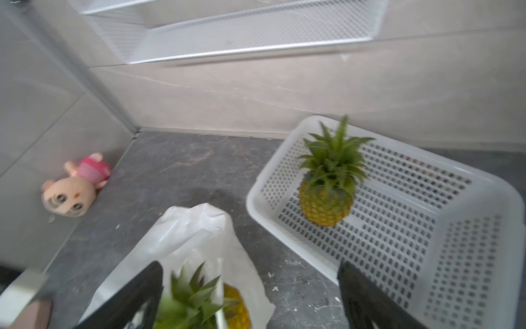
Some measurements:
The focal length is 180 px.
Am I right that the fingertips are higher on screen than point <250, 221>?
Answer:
No.
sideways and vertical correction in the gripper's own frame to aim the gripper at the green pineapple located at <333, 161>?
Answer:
You'd move 0.111 metres to the right and 0.025 metres down.
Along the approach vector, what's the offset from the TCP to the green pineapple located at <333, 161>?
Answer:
Something like 0.174 metres.
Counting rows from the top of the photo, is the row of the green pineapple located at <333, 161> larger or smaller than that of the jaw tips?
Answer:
The row number is smaller for the green pineapple located at <333, 161>.
